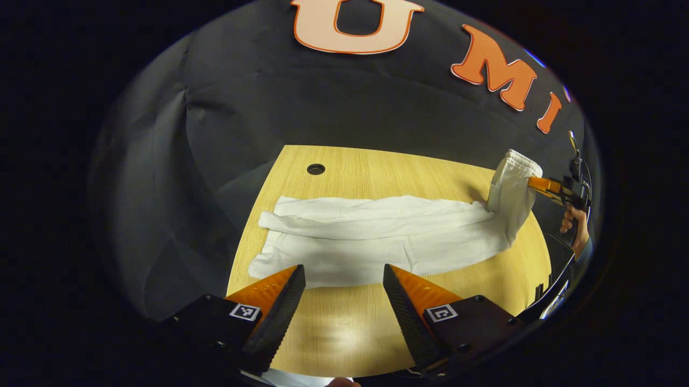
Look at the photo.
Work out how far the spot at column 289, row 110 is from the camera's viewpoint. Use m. 0.405 meters
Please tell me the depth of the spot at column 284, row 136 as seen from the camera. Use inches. 19.2 inches
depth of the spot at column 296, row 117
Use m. 0.429 meters
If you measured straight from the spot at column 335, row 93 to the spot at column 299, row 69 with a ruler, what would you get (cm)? 12.2 centimeters
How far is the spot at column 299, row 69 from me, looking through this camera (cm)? 29.3 centimeters
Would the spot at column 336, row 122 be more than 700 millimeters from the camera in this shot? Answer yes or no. no
